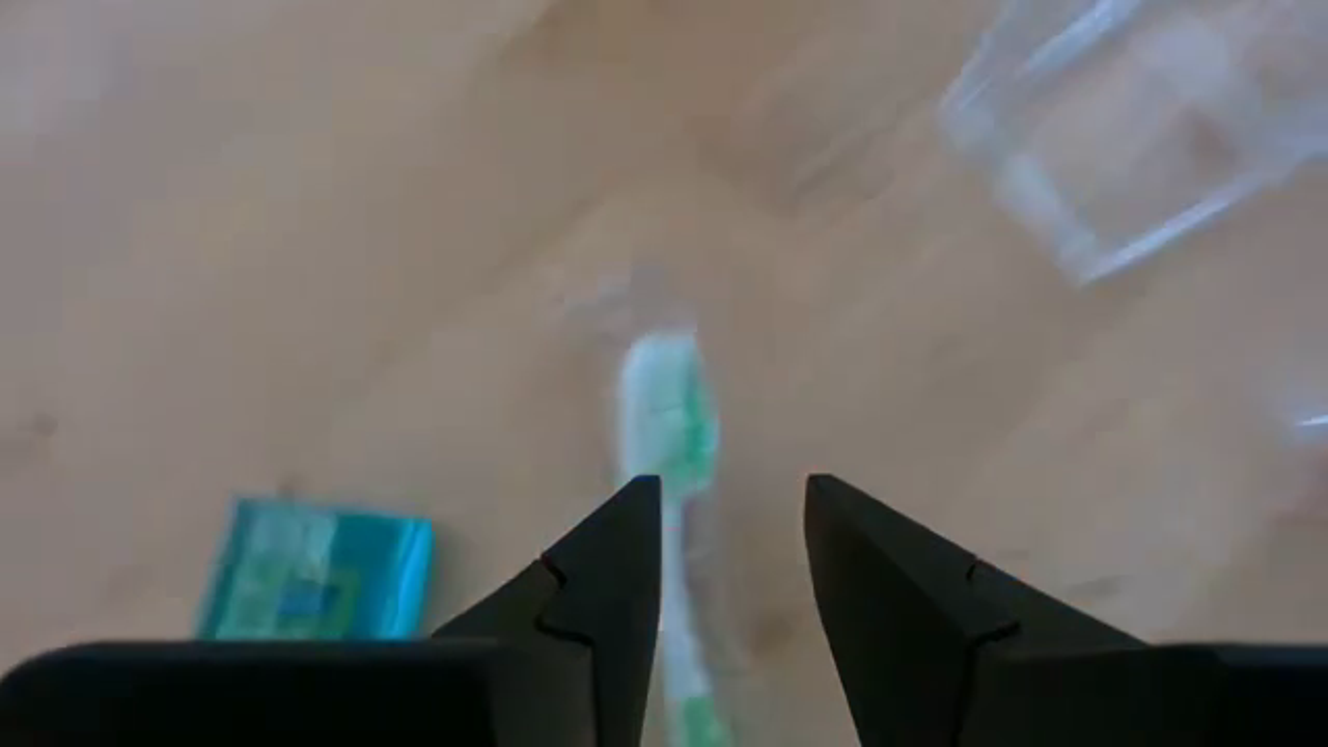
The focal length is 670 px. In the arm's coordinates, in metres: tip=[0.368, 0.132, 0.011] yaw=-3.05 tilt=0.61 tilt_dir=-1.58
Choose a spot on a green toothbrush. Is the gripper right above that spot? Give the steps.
Green toothbrush: pixel (669, 428)
Where the gripper would land: (719, 504)
Error right in the picture ≈ -0.010 m
Error up in the picture ≈ 0.014 m
Picture right, in the arm's axes = (cos(yaw), sin(yaw)) = (cos(-3.05), sin(-3.05)) = (-0.996, -0.091)
Picture up, in the arm's axes = (-sin(yaw), cos(yaw)) = (0.091, -0.996)
Move = error right × picture right + error up × picture up = -0.010 × (-0.996, -0.091) + 0.014 × (0.091, -0.996) = (0.011, -0.013) m
Target = tip + move = (0.368, 0.132) + (0.011, -0.013) = (0.379, 0.119) m
Length of the move = √(0.011² + (-0.013)²) = 0.017 m
Lined up (within 0.02 m)? 0.017 < 0.02, so yes
